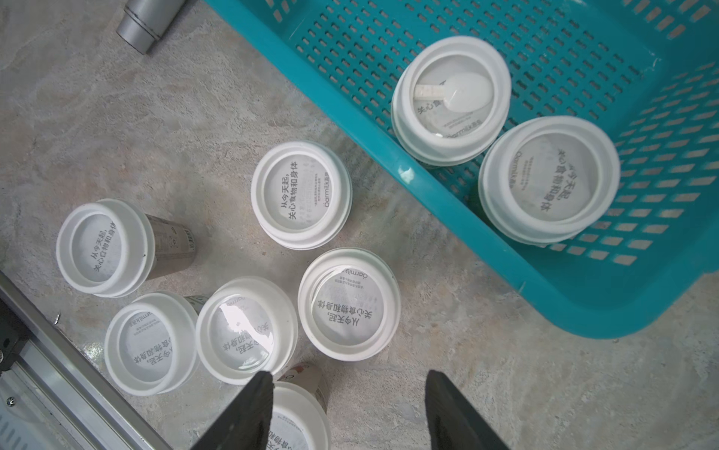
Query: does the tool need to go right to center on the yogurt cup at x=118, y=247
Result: No.
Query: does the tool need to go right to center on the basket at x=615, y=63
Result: Yes.
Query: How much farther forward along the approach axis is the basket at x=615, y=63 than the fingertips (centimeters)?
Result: It's 19.8 cm.
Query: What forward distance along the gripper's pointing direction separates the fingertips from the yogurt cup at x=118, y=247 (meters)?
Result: 0.106 m in the pointing direction.
